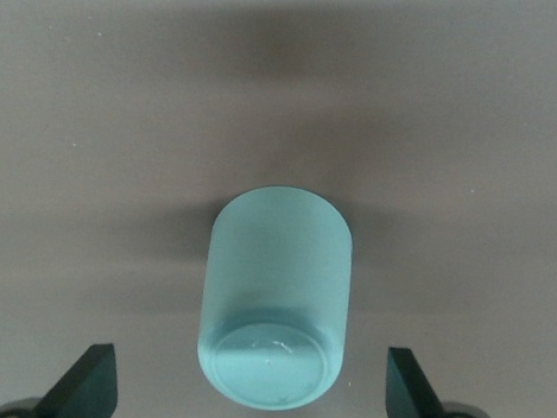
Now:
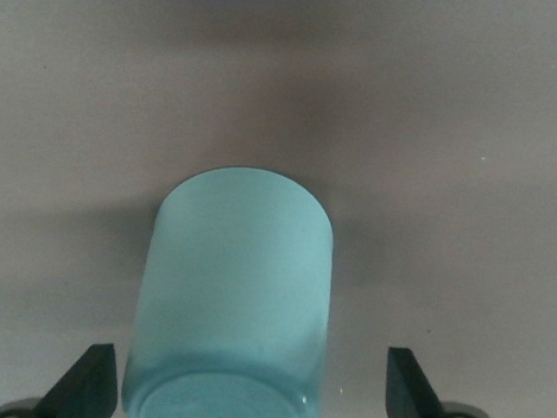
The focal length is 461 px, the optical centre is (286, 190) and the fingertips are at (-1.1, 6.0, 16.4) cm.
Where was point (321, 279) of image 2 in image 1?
[345, 273]
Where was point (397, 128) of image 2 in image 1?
[408, 159]
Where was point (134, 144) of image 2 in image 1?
[201, 165]
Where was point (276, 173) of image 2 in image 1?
[310, 193]
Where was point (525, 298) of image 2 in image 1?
[512, 306]
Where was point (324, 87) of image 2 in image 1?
[352, 124]
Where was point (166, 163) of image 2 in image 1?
[223, 181]
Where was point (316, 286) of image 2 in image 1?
[341, 277]
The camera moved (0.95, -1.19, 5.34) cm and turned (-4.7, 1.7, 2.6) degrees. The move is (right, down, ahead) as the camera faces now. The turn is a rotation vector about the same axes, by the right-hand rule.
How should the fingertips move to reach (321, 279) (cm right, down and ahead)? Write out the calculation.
In image 1: (345, 273)
Lens distortion: small
Without the rotation = (345, 273) rotated by (4.7, -1.7, -2.6) degrees = (333, 232)
Parallax in y = 232 - 279 = -47 px
Pixels from centre = 232 - 190 = 42 px
Depth = (focal length · move down - pixels from centre · move ahead) / parallax = (461 · (-1.19) - 42 · 5.34) / (-47) = (-548.59 - 224.28) / (-47) = -772.87 / (-47) = 16.4 cm
Right of the camera = (x - centre x) · depth / focal length = (321 - 286) · 16.4 / 461 = 1.2 cm
Down from the camera = (y - centre y) · depth / focal length = (279 - 190) · 16.4 / 461 = 3.2 cm
From the fingertips = (right, down, depth) - fingertips = (1.2, 3.2, 16.4) - (-1.1, 6.0, 16.4) = (2.3, -2.8, 0.0) cm
Between the fingers? no
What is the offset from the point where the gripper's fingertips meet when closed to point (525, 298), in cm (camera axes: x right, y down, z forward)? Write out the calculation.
In image 1: (512, 306)
Lens distortion: small
Without the rotation = (512, 306) rotated by (4.7, -1.7, -2.6) degrees = (496, 256)
Parallax in y = 256 - 298 = -42 px
Pixels from centre = 256 - 190 = 66 px
Depth = (focal length · move down - pixels from centre · move ahead) / parallax = (461 · (-1.19) - 66 · 5.34) / (-42) = (-548.59 - 352.44) / (-42) = -901.03 / (-42) = 21.5 cm
Right of the camera = (x - centre x) · depth / focal length = (525 - 286) · 21.5 / 461 = 11.1 cm
Down from the camera = (y - centre y) · depth / focal length = (298 - 190) · 21.5 / 461 = 5.0 cm
From the fingertips = (right, down, depth) - fingertips = (11.1, 5.0, 21.5) - (-1.1, 6.0, 16.4) = (12.2, -1.0, 5.1) cm
Between the fingers? no
